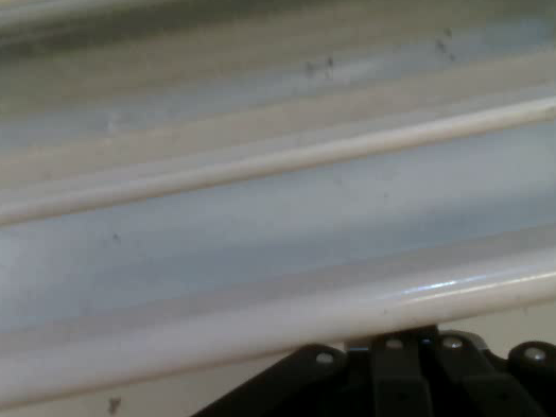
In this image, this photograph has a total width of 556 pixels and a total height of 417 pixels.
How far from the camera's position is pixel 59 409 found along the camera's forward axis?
28.3cm

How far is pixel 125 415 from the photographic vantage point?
279 mm

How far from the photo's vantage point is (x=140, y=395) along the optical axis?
28.3 centimetres

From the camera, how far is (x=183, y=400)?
27.9 centimetres

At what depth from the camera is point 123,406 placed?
0.922 feet
